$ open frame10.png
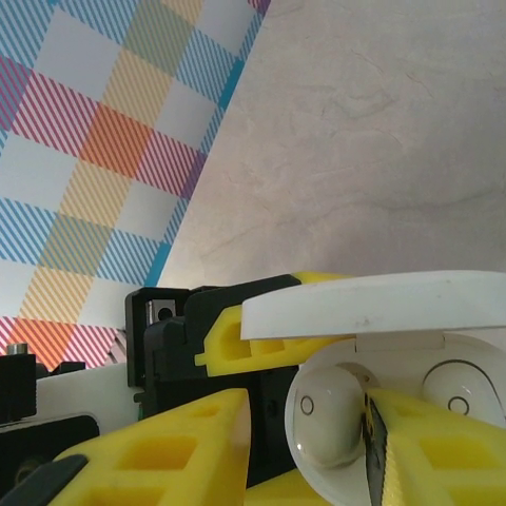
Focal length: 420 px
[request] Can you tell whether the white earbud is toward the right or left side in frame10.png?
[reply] right
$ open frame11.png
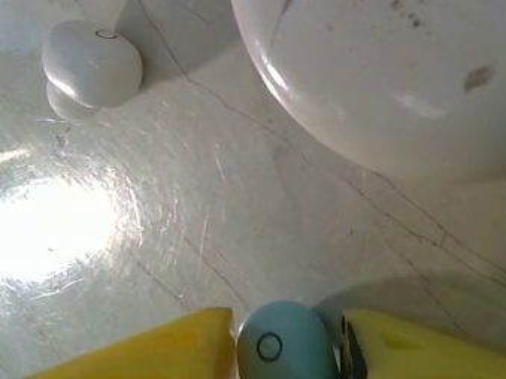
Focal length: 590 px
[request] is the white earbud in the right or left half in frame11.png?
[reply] left
